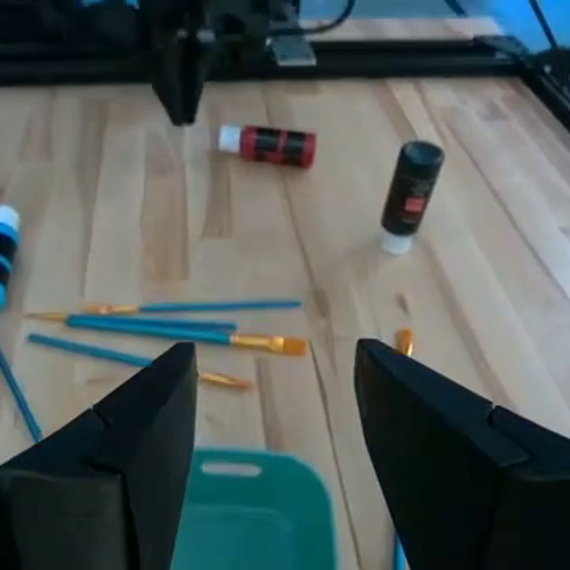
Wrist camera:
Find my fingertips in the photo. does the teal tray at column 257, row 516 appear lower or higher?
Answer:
The teal tray at column 257, row 516 is lower in the photo.
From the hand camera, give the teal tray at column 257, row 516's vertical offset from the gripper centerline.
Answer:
Looks like 18.0cm down.
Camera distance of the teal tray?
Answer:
30.2cm.
